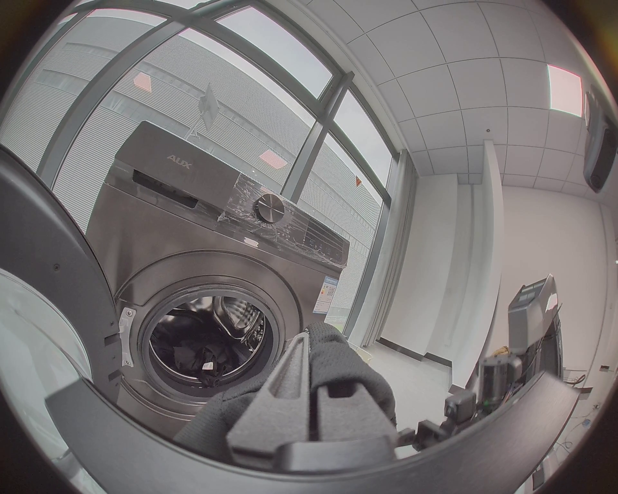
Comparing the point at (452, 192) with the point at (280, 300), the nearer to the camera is the point at (280, 300).
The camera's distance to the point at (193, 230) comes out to 24.7 centimetres.
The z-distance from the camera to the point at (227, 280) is 30.5 centimetres.
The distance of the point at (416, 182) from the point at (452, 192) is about 65.6 centimetres.
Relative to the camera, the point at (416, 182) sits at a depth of 256.9 centimetres.
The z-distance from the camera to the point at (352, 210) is 181.1 centimetres.
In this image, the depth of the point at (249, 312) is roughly 65.7 centimetres.
